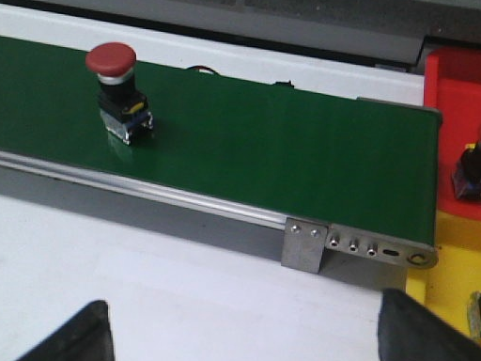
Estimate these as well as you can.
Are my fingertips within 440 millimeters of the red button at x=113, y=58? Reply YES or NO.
YES
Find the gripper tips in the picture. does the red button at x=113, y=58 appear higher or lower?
higher
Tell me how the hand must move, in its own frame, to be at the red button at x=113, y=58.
102 millimeters to the left; 50 millimeters up; 274 millimeters forward
